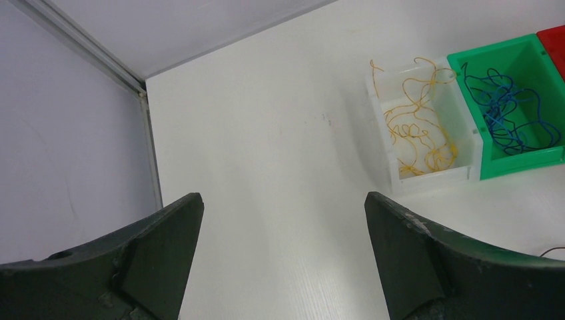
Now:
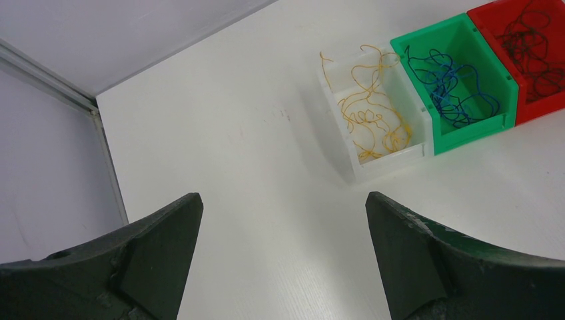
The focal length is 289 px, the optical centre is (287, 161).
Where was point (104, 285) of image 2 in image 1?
on the gripper
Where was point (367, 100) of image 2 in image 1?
[414, 114]
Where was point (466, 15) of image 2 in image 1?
[536, 36]
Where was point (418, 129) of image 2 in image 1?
[465, 150]
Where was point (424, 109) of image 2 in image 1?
[475, 130]
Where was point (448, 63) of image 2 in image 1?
[507, 85]
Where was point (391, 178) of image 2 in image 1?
[429, 197]
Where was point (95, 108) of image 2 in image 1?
[143, 91]
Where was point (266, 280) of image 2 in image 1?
[288, 281]
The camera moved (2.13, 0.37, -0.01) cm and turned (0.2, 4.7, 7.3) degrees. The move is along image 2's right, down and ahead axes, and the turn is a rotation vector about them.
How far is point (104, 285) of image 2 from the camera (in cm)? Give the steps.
Same point in image 1: it moves with the camera, so can't triangulate
Estimated depth ≈ 6.9 cm
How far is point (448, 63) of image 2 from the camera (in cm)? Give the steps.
Same point in image 1: (507, 85)
Lens distortion: small
With the camera's turn undone = (507, 85) rotated by (-0.2, -4.7, -7.3) degrees = (461, 66)
Disparity in x = 461 − 448 = 13 px
Pixels from centre = 461 − 287 = 174 px
Depth = (focal length × move right − pixels from centre × move ahead) ÷ disparity = (289 × 2.13 − 174 × (-0.01)) ÷ 13 = (615.57 − (-1.74)) ÷ 13 = 617.31 ÷ 13 = 47.5 cm
